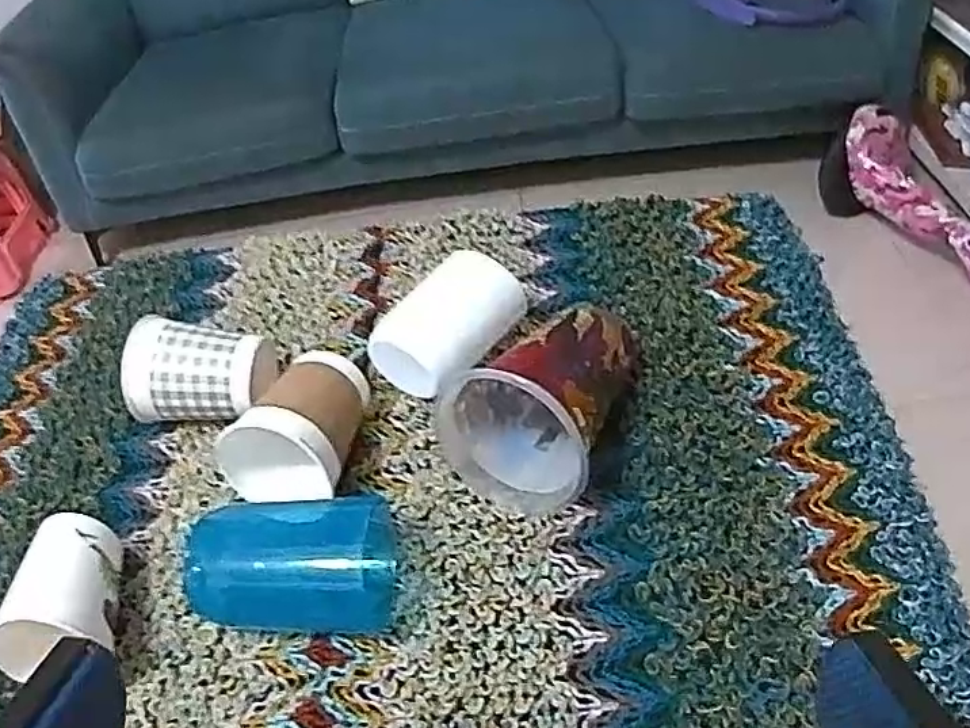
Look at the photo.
(1) When the blue cup seen at (290, 565) is moved to the pink hoverboard seen at (965, 244), does it go right or left in the photo?
A) left
B) right
Solution: B
(2) If the pink hoverboard seen at (965, 244) were slid to the blue cup seen at (290, 565), which way would it move in the image, down or up?
A) up
B) down
Solution: B
(3) Is the blue cup seen at (290, 565) narrow enough for a 1 inch grip?
A) Yes
B) No
Solution: B
(4) Thinking about the pink hoverboard seen at (965, 244), would the blue cup seen at (290, 565) need to go farther away from the camera or closer to the camera to end up in the same spot?
A) closer
B) farther
Solution: B
